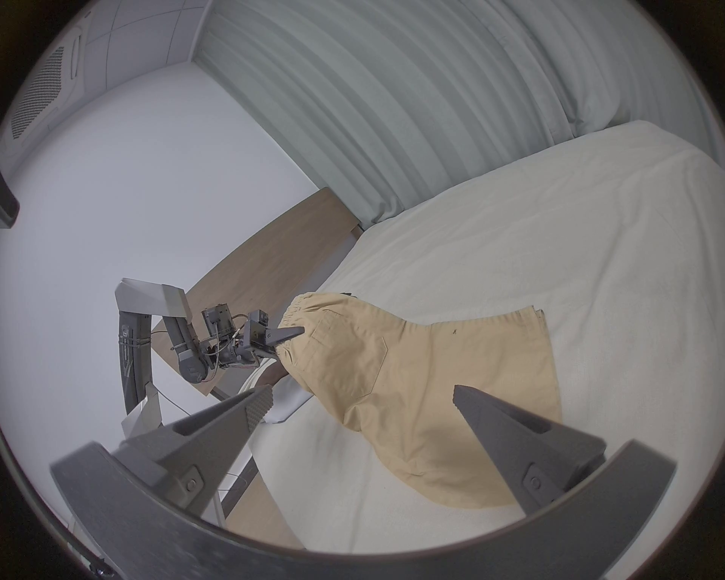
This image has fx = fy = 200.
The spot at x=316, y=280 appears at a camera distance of 47.4 inches.
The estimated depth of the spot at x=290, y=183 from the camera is 50.0 inches.
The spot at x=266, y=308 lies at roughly 38.3 inches from the camera.
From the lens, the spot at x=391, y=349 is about 14.0 inches away.
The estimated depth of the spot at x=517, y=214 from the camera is 16.9 inches.
